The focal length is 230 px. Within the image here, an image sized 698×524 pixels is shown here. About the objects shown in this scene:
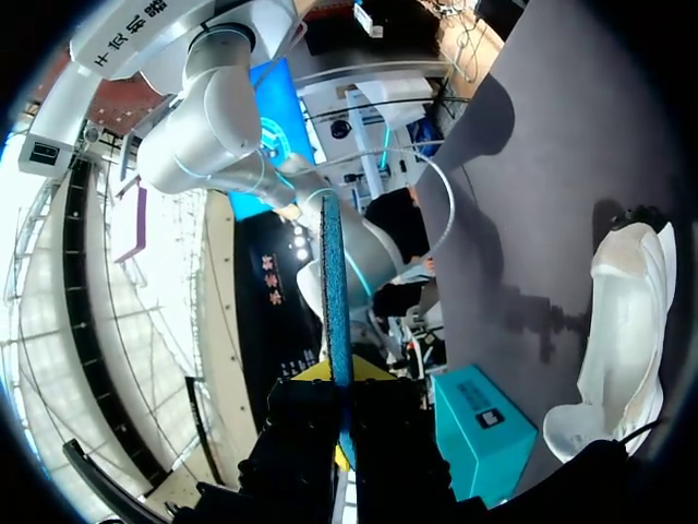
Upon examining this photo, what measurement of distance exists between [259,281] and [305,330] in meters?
1.689

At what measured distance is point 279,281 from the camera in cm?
546.3

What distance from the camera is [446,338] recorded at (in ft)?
2.846

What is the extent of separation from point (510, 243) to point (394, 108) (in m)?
1.766

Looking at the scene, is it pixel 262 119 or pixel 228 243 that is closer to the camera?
pixel 262 119

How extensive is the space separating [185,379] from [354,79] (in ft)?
19.572

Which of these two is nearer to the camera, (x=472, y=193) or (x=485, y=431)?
(x=485, y=431)

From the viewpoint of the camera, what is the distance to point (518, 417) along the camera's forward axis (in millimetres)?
303

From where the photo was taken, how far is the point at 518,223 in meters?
0.306

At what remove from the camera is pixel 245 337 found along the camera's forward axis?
5.339m

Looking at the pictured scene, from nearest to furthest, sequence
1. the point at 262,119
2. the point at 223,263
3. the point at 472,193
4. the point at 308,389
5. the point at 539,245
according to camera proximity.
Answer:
the point at 308,389 → the point at 539,245 → the point at 472,193 → the point at 262,119 → the point at 223,263

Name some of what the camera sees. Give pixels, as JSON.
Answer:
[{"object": "insole", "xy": [336, 284]}, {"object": "white shoe", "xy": [622, 328]}]

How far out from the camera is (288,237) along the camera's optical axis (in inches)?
215.12

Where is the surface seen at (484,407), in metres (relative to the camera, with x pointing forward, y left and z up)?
(0.388, -0.317, -0.322)

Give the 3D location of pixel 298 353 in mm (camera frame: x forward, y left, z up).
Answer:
(5557, 1247, -2199)

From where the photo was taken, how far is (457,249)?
0.612m

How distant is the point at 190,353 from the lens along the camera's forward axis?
426.2 cm

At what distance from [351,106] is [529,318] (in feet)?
8.271
